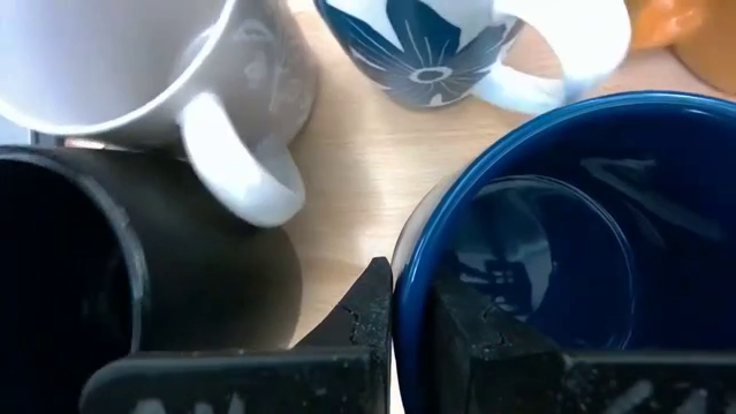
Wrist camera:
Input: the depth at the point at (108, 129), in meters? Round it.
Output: 0.11 m.
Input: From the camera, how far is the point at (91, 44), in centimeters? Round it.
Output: I'd estimate 16 cm.
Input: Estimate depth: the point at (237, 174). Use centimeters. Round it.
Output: 12 cm, roughly.
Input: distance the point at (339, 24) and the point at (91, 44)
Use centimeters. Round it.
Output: Somewhere around 12 cm.
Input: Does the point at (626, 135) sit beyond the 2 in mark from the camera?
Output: yes
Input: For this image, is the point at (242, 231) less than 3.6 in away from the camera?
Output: no
